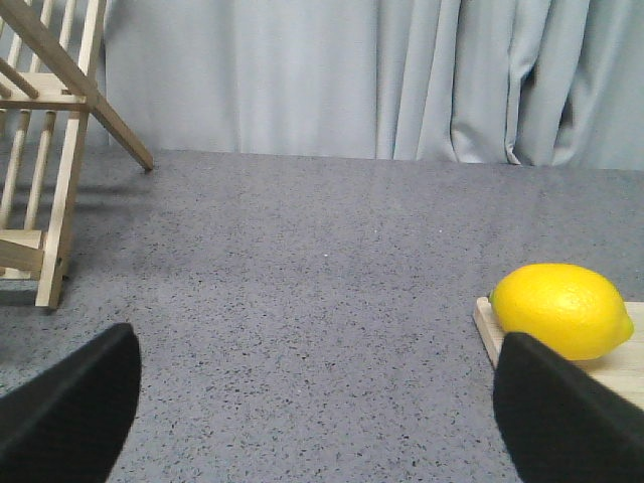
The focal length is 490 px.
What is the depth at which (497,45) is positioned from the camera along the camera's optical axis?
62.0cm

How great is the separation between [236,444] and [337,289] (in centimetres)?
17.0

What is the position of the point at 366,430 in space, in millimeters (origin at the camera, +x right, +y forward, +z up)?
(29, 322, -135)

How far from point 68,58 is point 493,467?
420mm

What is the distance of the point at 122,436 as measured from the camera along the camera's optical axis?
0.314ft

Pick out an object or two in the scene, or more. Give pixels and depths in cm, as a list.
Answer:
- grey counter (301, 262): 48.1 cm
- wooden rack (45, 150): 45.0 cm
- lemon (561, 308): 32.8 cm

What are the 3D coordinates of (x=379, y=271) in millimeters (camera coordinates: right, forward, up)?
(55, 474, -48)

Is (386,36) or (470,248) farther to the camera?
(386,36)

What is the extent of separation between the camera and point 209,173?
0.640 m

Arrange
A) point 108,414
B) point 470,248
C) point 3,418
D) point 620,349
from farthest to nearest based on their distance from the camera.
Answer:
point 470,248 > point 620,349 > point 108,414 > point 3,418

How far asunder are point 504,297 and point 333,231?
0.705ft

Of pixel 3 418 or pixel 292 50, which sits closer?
pixel 3 418

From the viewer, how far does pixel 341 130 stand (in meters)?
0.692

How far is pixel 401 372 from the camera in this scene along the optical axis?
36.5 cm

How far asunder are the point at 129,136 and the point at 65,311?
0.218 meters

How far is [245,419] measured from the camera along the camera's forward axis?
1.070ft

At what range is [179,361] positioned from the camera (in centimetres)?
36.6

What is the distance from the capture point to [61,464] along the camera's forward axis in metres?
0.075
